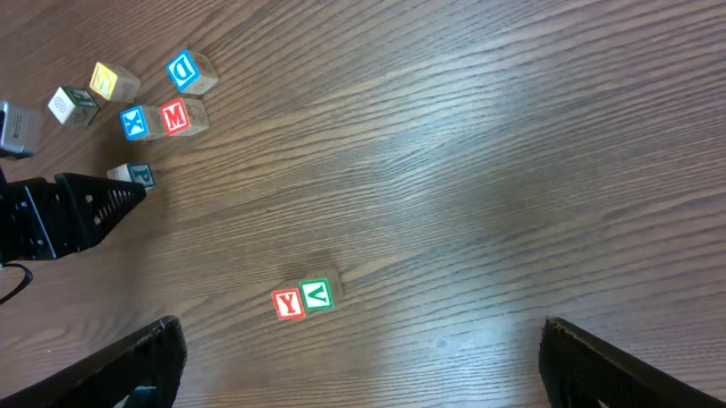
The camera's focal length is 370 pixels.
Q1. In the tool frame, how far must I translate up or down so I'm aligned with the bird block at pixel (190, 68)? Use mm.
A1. 43 up

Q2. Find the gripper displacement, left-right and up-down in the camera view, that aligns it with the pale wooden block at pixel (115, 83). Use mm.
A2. 254 left / 27 up

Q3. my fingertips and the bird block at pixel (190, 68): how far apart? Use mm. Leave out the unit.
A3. 340

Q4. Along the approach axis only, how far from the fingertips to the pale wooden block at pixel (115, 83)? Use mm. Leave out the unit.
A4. 318

